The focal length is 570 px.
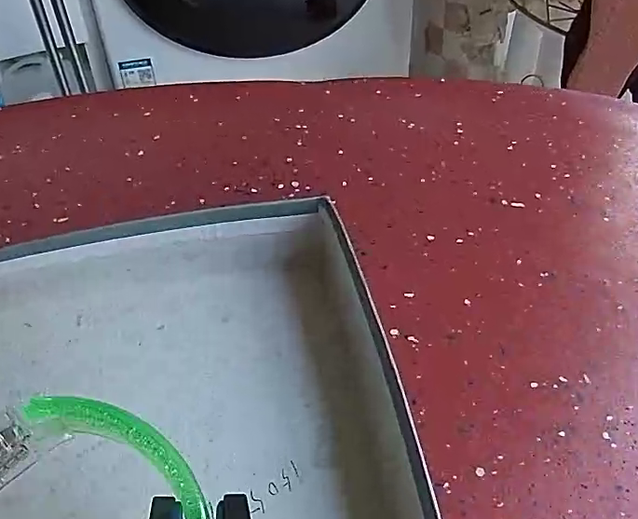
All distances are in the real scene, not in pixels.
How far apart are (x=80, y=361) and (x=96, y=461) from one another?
0.044 m

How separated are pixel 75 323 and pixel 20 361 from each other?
0.027m

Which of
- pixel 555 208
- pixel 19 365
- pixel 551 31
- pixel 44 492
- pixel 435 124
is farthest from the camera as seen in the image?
pixel 551 31

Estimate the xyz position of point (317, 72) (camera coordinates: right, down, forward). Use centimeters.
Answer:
(0.9, -38.3, 113.1)

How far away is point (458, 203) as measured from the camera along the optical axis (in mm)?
282

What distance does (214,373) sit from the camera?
0.667 ft

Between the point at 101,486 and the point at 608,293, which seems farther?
the point at 608,293

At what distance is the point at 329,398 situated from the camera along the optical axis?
199 millimetres

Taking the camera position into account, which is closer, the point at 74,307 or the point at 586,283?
the point at 74,307

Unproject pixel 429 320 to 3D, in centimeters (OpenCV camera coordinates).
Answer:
(4.5, 2.4, 23.0)

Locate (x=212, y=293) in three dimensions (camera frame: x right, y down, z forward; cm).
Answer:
(-4.3, 1.4, 22.9)

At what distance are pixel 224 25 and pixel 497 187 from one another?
0.881m

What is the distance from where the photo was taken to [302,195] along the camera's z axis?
281 mm

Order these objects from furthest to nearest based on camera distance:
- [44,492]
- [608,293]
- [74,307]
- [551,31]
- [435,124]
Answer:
1. [551,31]
2. [435,124]
3. [608,293]
4. [74,307]
5. [44,492]

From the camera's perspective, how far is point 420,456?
0.151 meters

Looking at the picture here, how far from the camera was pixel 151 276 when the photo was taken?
0.228m

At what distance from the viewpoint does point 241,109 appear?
1.106 feet

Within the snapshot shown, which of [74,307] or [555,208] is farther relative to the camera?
[555,208]

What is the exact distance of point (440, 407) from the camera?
0.203 meters

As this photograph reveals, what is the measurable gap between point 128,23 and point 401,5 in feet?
1.713

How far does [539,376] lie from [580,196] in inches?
5.04

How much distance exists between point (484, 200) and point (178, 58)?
93.9 cm

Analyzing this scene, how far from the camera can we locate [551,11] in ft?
2.433
